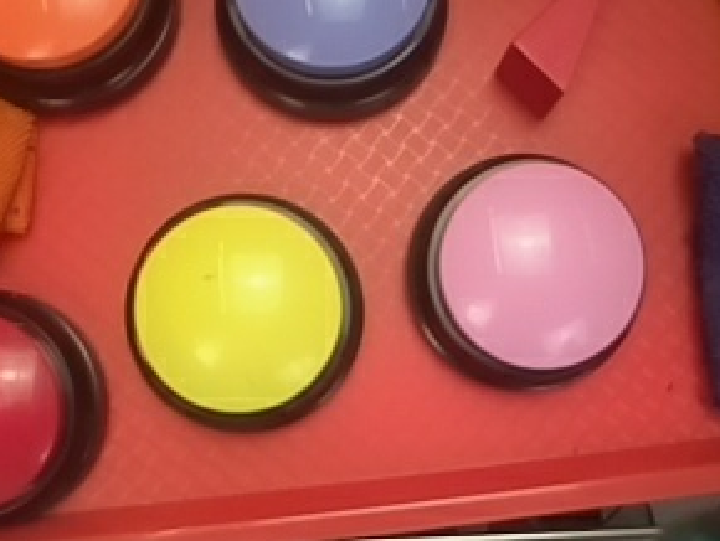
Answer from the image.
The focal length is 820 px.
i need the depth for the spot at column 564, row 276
291 mm.
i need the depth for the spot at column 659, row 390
315 mm.
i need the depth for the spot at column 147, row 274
296 mm.
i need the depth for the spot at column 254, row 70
320 mm.
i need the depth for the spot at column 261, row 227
295 mm.
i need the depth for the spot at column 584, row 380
315 mm.
